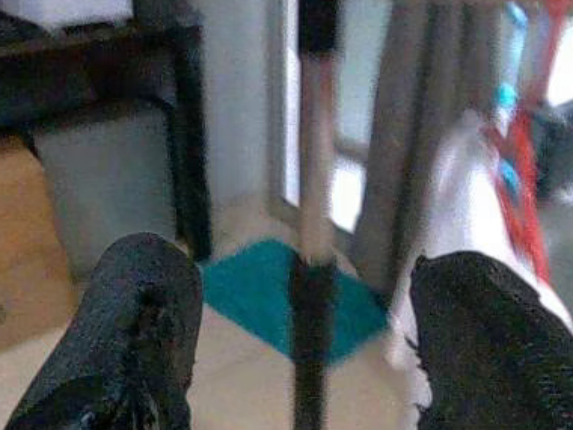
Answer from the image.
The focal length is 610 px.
Question: The spot at pixel (471,38) is how far from the camera?
A. 140.9 centimeters
B. 98.9 centimeters
C. 200.7 centimeters
Answer: B

Question: how far past the spot at pixel (324,228) is the spot at pixel (128,17), depth-wise
A. 143.1 centimeters
B. 81.5 centimeters
C. 441.2 centimeters
D. 251.3 centimeters
Answer: B

Question: For this image, is the camera closer to the spot at pixel (195,278) or not, when compared with the spot at pixel (409,144)?
A. No
B. Yes
Answer: B

Question: Not the pixel distance, the real one: how far is the spot at pixel (308,231) from the spot at pixel (471,38)?
A. 71.6 centimeters
B. 33.1 centimeters
Answer: A

